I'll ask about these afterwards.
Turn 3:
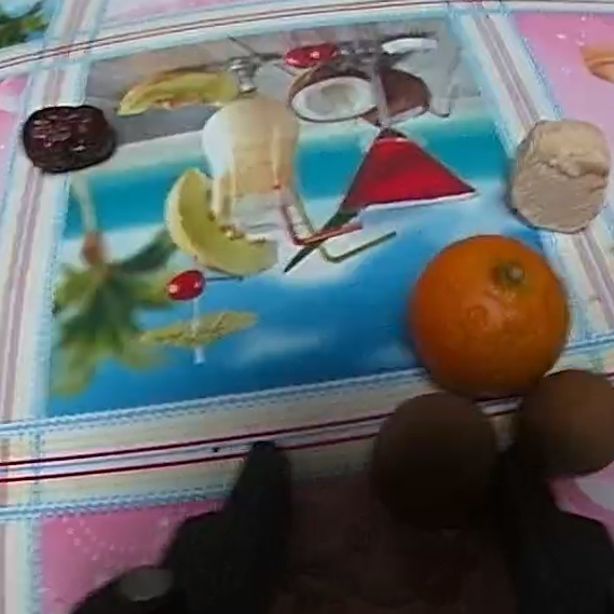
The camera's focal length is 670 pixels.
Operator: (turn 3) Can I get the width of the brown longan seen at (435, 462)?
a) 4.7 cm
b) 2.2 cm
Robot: b)
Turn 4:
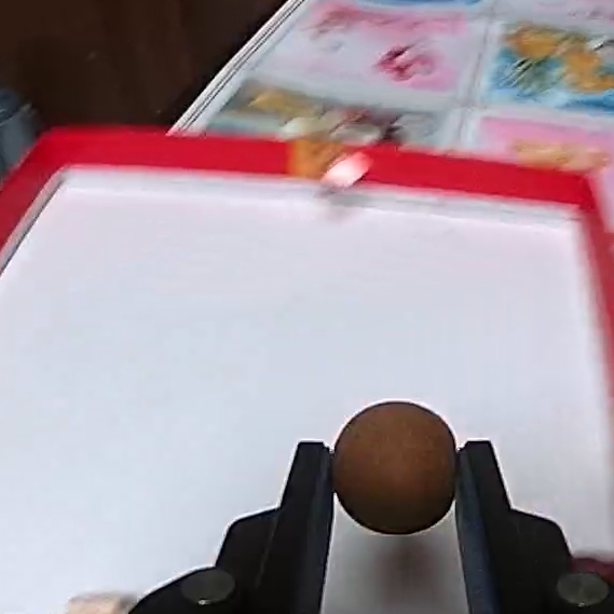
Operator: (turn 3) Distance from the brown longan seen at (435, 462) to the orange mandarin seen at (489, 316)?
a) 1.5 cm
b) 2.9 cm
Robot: b)
